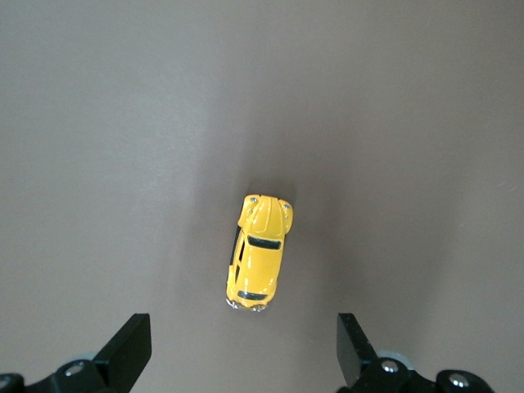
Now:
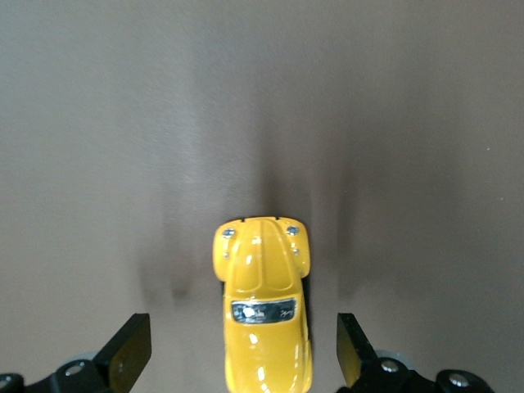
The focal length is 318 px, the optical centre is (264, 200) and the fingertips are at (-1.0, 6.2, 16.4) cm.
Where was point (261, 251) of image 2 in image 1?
[269, 214]
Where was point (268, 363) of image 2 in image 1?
[255, 274]
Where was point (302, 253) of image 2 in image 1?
[288, 220]
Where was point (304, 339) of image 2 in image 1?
[278, 264]
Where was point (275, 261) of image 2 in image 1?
[275, 220]
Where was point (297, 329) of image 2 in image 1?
[278, 257]
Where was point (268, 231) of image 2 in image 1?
[274, 204]
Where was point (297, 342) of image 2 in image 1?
[276, 266]
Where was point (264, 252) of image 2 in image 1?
[270, 214]
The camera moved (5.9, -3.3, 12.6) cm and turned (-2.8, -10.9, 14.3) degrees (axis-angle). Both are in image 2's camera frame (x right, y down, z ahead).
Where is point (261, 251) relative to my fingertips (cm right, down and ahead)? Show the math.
In image 1: (269, 214)
Lens distortion: small
With the camera's turn undone = (269, 214) rotated by (2.8, 10.9, -14.3) degrees = (331, 189)
Disparity in x = 331 - 261 = 70 px
Pixels from centre = 331 - 264 = 67 px
Depth = (focal length * move right - pixels from centre * move ahead) / disparity = (318 * 5.9 - 67 * 12.6) / 70 = (1876.2 - 844.2) / 70 = 1032 / 70 = 14.7 cm
Right of the camera = (x - centre x) * depth / focal length = (261 - 264) * 14.7 / 318 = -0.1 cm
Down from the camera = (y - centre y) * depth / focal length = (251 - 200) * 14.7 / 318 = 2.4 cm
From the fingertips = (right, down, depth) - fingertips = (-0.1, 2.4, 14.7) - (-1.0, 6.2, 16.4) = (0.9, -3.8, -1.7) cm
Between the fingers? no
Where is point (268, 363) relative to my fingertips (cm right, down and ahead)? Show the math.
In image 1: (255, 274)
Lens distortion: small
With the camera's turn undone = (255, 274) rotated by (2.8, 10.9, -14.3) degrees = (332, 251)
Disparity in y = 251 - 363 = -112 px
Pixels from centre = 251 - 200 = 51 px
Depth = (focal length * move down - pixels from centre * move ahead) / disparity = (318 * (-3.3) - 51 * 12.6) / (-112) = (-1049.4 - 642.6) / (-112) = -1692 / (-112) = 15.1 cm
Right of the camera = (x - centre x) * depth / focal length = (268 - 264) * 15.1 / 318 = 0.2 cm
Down from the camera = (y - centre y) * depth / focal length = (363 - 200) * 15.1 / 318 = 7.7 cm
From the fingertips = (right, down, depth) - fingertips = (0.2, 7.7, 15.1) - (-1.0, 6.2, 16.4) = (1.2, 1.5, -1.3) cm
Between the fingers? maybe
